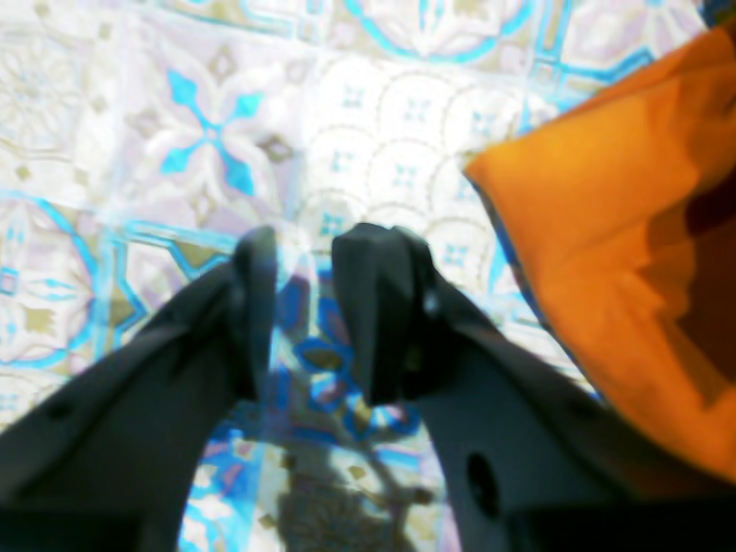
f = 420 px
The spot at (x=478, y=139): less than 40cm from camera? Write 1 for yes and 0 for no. 1
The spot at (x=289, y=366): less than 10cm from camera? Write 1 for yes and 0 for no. 0
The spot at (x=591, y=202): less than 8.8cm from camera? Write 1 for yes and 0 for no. 0
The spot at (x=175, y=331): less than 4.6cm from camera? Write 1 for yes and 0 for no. 0
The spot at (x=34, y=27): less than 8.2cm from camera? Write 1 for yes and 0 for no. 0
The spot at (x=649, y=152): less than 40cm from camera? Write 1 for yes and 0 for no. 1
